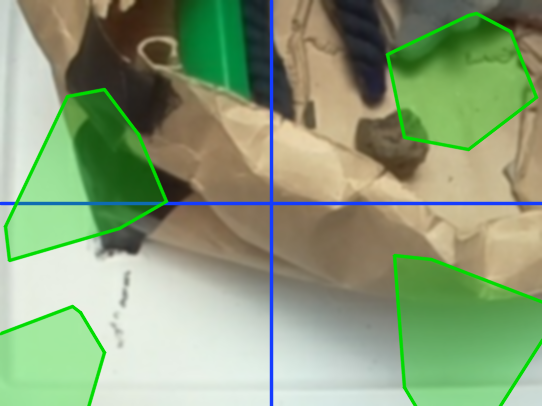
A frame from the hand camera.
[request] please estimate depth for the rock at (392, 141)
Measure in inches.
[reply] 10.5
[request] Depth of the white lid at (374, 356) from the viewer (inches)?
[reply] 10.8
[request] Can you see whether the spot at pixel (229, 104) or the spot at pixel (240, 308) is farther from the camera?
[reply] spot at pixel (240, 308)
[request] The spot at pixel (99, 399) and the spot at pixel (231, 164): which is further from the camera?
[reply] spot at pixel (99, 399)
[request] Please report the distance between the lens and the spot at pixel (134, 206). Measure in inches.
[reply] 9.5
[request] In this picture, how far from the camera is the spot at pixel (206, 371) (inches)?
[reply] 11.0
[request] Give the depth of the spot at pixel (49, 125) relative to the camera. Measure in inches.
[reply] 12.2
